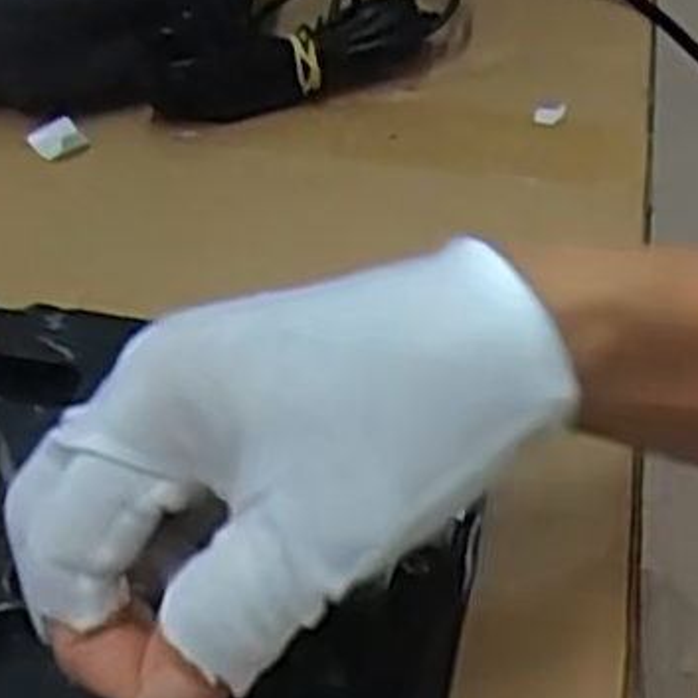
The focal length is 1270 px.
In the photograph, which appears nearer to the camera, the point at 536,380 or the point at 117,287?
the point at 536,380

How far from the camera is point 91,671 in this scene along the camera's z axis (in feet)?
0.869

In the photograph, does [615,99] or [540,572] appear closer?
[540,572]

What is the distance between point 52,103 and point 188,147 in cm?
6.0

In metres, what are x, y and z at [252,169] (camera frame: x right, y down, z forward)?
(-0.036, -0.068, 0.476)

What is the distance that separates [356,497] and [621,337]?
0.070m

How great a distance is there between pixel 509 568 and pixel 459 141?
196 mm

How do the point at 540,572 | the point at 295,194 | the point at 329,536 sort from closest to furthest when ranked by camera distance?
the point at 329,536 → the point at 540,572 → the point at 295,194

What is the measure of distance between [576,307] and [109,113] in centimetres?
28.2

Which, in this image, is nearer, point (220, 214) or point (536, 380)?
point (536, 380)

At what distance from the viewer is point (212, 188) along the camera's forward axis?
1.558 ft

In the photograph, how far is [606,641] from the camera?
32.2 centimetres

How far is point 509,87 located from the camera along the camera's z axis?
500mm

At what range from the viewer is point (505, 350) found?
10.27 inches

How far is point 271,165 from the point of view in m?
0.477

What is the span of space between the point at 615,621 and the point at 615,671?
1.2 cm

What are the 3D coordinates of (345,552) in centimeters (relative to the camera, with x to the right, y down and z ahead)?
(-0.1, 4.0, 25.2)

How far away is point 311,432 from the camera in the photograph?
0.250 m

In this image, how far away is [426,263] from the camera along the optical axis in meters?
0.273

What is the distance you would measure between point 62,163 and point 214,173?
0.189 ft

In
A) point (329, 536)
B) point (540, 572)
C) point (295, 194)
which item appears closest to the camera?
point (329, 536)

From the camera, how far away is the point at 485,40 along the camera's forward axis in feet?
1.751

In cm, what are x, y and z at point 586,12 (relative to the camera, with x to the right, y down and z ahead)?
(10.1, -14.3, 53.2)
